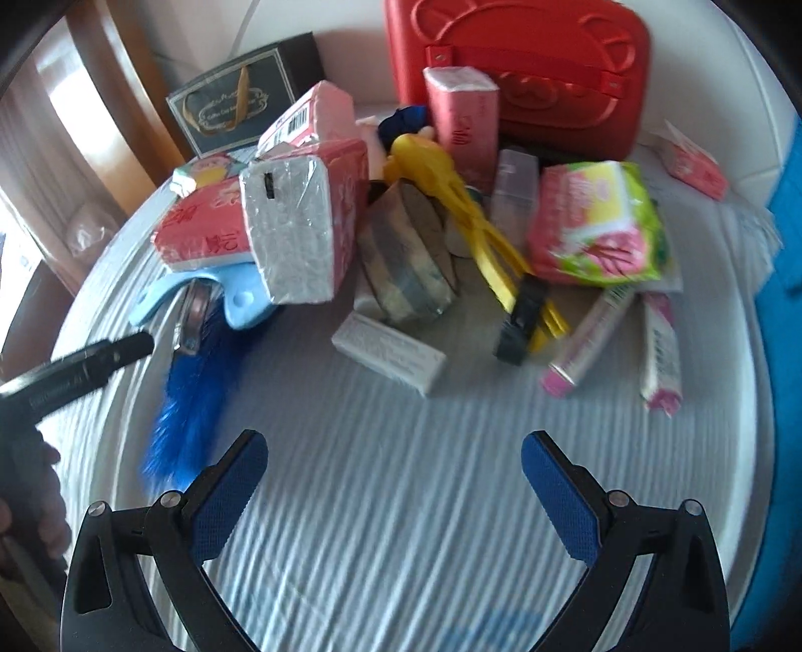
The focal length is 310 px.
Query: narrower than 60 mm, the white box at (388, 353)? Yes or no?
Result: yes
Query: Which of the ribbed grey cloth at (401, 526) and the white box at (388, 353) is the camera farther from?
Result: The white box is more distant.
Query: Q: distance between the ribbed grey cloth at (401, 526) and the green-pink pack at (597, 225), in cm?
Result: Close to 22.7 cm.
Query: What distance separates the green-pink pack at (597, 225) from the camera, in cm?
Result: 16.6 cm or so.
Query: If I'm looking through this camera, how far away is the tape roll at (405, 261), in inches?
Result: That's 6.9 in.
